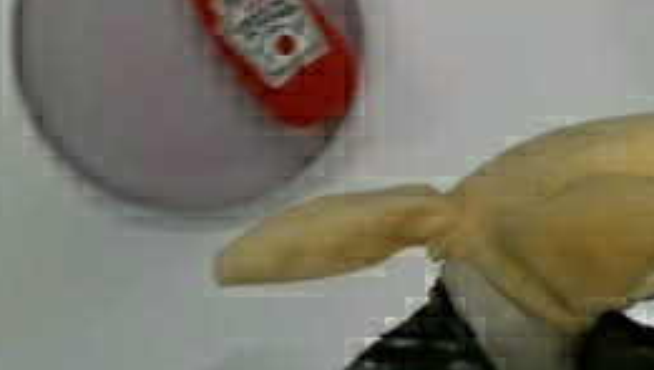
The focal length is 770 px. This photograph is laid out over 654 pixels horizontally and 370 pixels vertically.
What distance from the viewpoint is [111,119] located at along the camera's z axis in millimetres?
523

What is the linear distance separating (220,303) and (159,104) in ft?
0.459

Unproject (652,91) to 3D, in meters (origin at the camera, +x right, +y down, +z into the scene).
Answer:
(0.222, -0.063, 0.520)

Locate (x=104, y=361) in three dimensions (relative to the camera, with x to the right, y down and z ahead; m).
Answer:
(-0.152, 0.121, 0.541)

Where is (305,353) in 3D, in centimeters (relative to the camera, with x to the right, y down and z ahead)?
(-1.5, 11.7, 53.8)

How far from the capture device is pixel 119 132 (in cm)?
52.4

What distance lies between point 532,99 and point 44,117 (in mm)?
324

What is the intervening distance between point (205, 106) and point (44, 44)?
0.359 feet

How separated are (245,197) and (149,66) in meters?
0.107

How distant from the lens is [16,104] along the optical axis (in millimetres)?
522

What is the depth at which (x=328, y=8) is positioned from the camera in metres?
0.518

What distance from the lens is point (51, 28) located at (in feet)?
1.692

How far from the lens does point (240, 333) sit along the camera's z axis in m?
0.538

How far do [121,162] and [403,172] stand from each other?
0.188 meters

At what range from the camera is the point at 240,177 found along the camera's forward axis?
0.528 metres

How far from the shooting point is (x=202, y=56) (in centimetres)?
52.1

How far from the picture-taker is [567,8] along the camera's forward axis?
1.683 feet

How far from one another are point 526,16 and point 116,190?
0.974 ft
